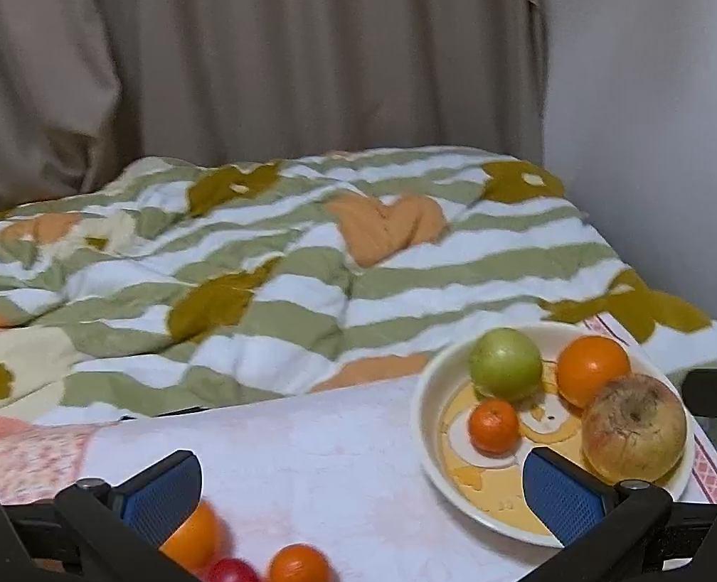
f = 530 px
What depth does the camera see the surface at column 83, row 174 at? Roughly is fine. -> 51 inches.
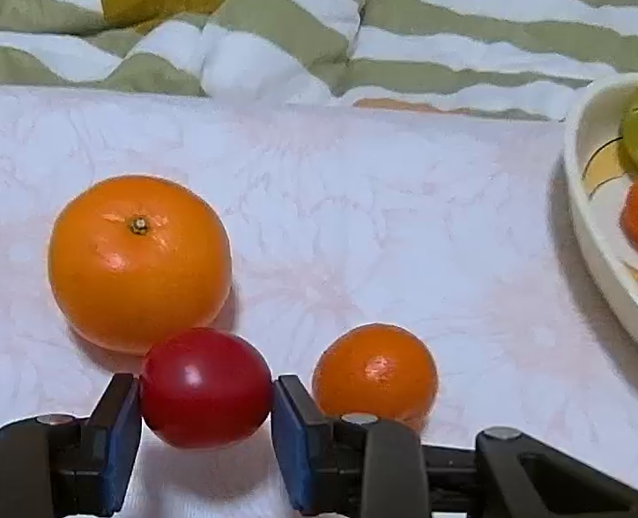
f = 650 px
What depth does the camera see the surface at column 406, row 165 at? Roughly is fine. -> 11 inches.
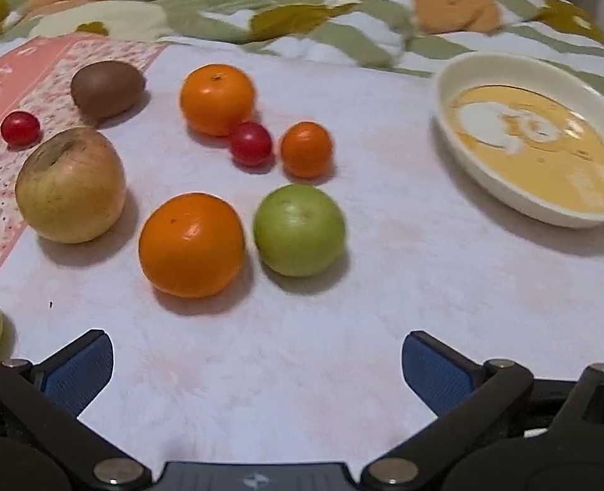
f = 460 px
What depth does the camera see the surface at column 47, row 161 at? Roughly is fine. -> 10 inches.
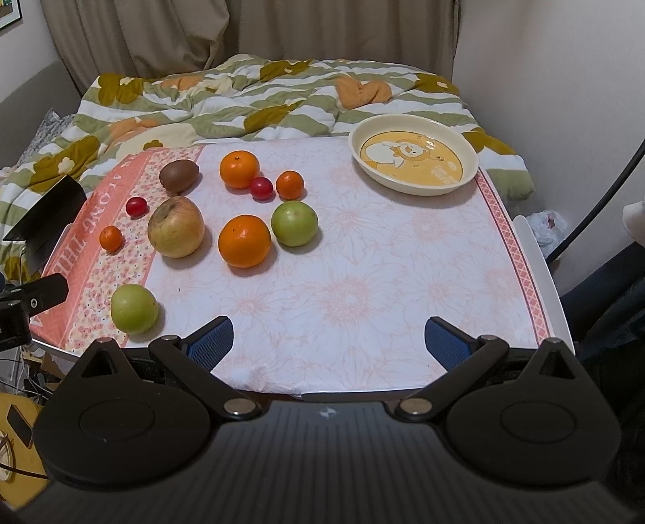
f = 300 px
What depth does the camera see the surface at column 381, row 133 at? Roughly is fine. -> 19 inches.
